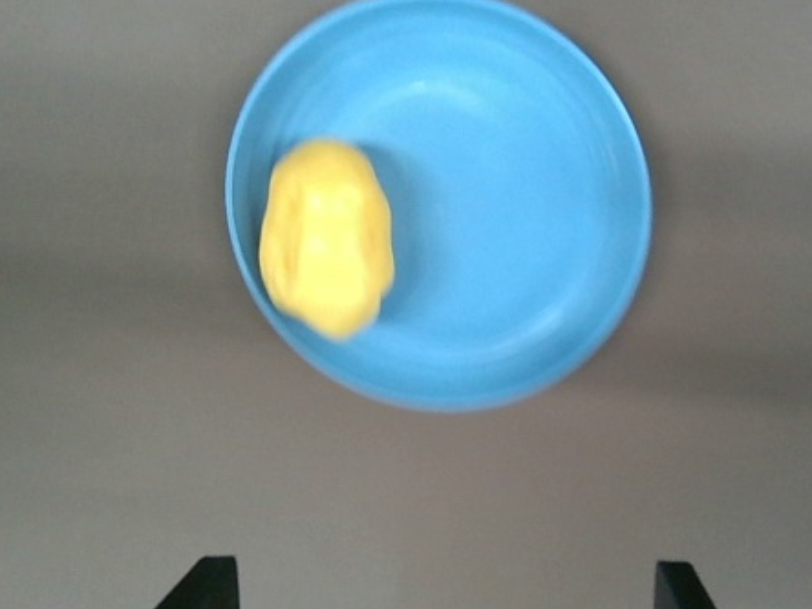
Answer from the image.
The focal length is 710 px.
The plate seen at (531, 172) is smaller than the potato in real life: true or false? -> False
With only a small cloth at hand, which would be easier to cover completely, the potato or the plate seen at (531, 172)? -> The potato
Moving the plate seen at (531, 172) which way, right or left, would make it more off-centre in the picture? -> Right
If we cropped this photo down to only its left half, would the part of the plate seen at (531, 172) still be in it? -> No
